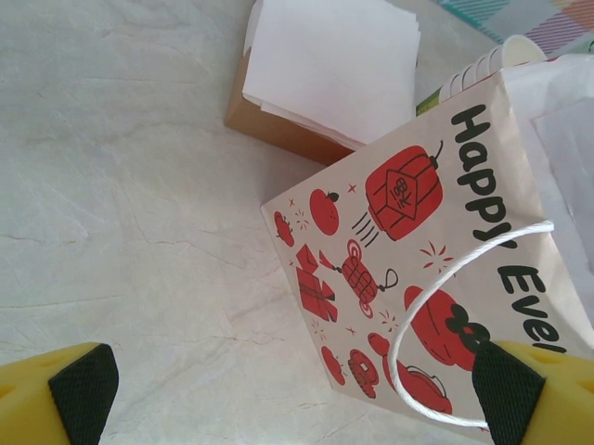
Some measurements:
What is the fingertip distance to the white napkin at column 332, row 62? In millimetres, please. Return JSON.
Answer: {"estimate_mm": 359}
